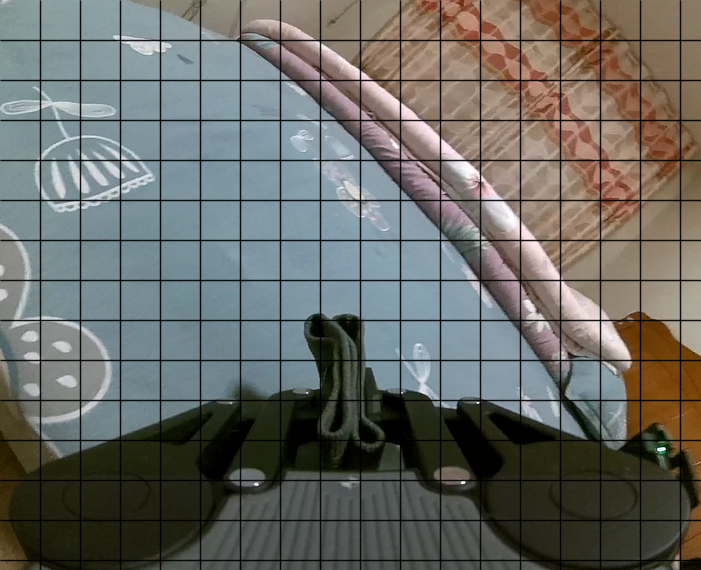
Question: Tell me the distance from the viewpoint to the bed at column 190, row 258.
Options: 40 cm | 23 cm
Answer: 23 cm

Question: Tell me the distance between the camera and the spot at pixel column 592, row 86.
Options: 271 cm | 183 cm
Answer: 183 cm

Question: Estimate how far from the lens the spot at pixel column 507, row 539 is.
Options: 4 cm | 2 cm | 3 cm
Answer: 4 cm

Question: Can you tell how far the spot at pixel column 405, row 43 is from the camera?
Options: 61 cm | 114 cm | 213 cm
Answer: 213 cm

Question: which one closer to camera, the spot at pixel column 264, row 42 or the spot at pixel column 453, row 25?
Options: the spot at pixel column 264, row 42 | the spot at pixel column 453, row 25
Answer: the spot at pixel column 264, row 42

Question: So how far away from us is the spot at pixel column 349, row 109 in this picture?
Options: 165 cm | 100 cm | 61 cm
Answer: 100 cm

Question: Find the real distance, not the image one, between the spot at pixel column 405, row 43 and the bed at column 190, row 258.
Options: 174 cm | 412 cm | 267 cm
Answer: 267 cm

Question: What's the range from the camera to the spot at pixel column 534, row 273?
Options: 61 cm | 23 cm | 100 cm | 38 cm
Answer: 100 cm

